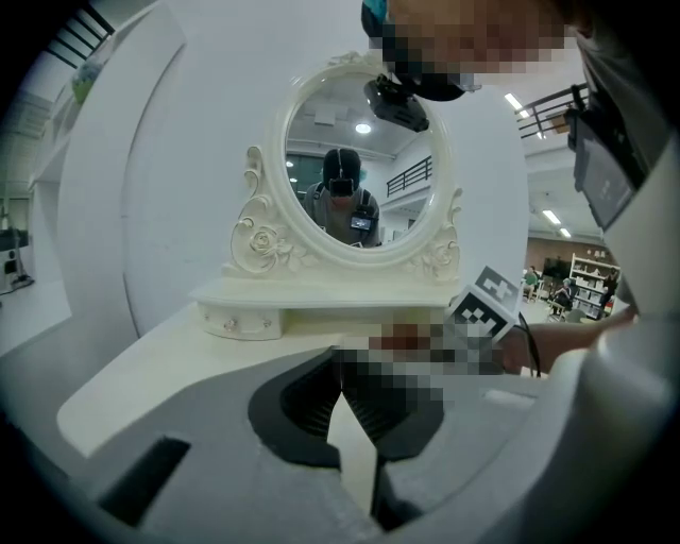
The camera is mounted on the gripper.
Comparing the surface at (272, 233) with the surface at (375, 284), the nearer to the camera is the surface at (272, 233).
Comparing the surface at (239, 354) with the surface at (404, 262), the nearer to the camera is the surface at (239, 354).
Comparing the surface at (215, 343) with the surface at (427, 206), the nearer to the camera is the surface at (215, 343).
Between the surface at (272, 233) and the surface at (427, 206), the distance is 39.4 centimetres.
